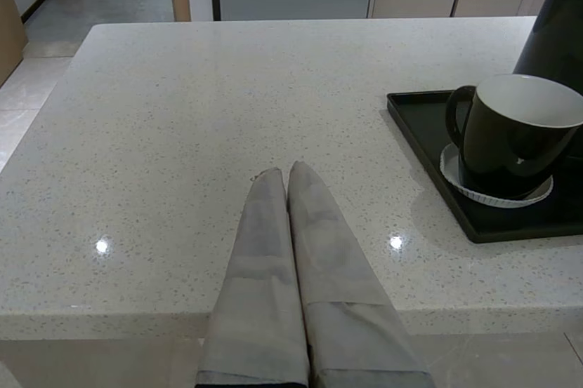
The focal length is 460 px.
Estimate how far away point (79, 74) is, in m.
0.62
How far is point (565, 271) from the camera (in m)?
0.37
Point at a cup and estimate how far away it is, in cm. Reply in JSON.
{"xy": [528, 113], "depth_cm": 38.6}
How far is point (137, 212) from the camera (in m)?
0.42
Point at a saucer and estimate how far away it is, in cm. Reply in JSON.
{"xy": [450, 169], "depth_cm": 44.7}
